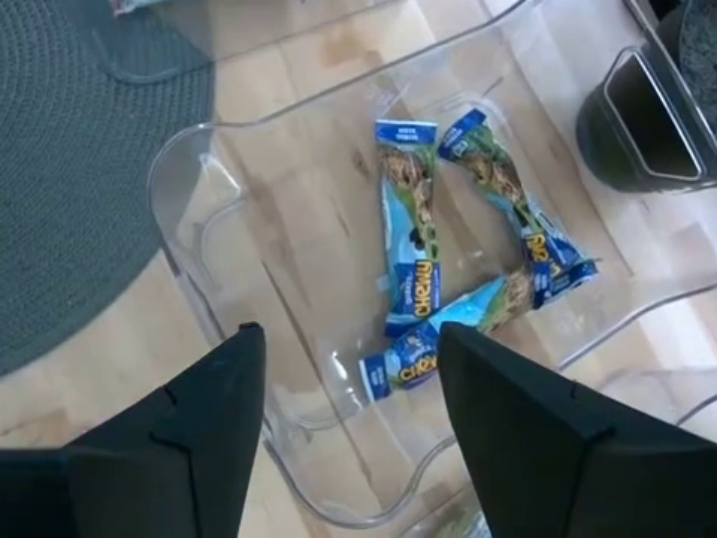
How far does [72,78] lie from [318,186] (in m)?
0.16

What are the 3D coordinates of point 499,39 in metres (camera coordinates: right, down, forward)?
(0.099, -0.163, 0.355)

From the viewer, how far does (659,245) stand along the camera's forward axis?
36.8 centimetres

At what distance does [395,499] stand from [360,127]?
0.23m

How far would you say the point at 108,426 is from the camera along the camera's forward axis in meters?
0.06

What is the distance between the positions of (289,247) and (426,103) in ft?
0.45

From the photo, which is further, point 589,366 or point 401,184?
point 589,366

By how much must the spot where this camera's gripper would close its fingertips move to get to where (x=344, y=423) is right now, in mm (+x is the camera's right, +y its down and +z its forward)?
(-10, 73, 180)

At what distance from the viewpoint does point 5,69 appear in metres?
0.26

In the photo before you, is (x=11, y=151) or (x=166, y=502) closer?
(x=166, y=502)

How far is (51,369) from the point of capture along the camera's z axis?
25.1 cm

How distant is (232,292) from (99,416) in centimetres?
9.9

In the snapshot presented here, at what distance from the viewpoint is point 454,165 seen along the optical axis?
0.33m

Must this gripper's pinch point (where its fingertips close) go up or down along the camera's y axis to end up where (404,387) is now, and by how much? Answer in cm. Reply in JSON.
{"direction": "down", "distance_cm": 5.0}

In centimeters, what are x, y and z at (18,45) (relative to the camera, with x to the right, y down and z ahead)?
(-19.9, -13.1, 26.7)

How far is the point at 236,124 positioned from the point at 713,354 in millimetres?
367

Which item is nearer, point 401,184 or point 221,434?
point 221,434

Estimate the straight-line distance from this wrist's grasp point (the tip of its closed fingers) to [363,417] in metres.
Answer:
0.20

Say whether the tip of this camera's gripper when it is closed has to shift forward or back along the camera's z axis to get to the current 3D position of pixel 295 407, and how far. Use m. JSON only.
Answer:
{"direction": "forward", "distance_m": 0.174}

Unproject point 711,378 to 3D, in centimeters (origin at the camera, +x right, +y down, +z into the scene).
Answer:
(24.8, 7.7, 36.3)

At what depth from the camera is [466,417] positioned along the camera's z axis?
0.10 m

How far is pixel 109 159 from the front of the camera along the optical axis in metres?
0.27

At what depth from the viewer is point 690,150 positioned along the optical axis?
0.26 meters

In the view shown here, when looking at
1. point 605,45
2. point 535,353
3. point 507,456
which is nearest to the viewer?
point 507,456

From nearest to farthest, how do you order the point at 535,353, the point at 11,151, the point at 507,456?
the point at 507,456
the point at 11,151
the point at 535,353

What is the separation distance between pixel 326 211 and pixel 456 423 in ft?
0.72

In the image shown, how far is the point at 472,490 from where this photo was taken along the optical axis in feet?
1.00
